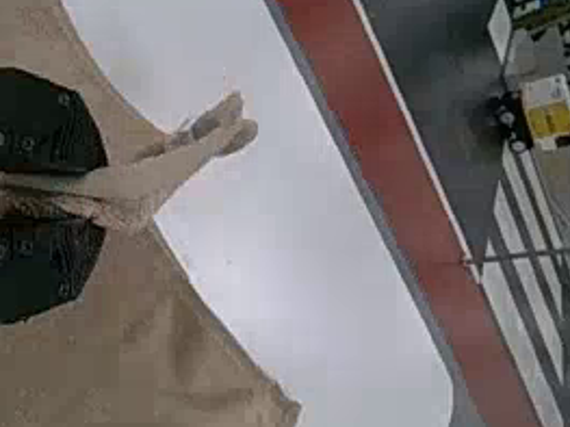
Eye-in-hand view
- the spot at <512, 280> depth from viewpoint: 432 centimeters.
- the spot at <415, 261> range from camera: 302 centimeters.
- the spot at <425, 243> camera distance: 319 centimeters.
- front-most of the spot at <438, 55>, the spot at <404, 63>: The spot at <404, 63>.
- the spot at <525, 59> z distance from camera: 696 centimeters.
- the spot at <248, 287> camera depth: 44 centimeters.
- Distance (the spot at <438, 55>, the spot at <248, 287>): 421 centimeters.
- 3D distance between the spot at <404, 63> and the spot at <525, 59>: 457 centimeters.
